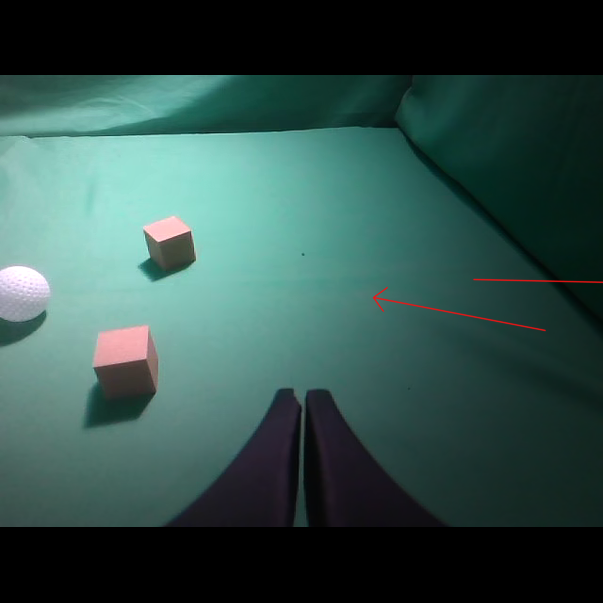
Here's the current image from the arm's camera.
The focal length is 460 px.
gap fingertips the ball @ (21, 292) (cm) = 27.7
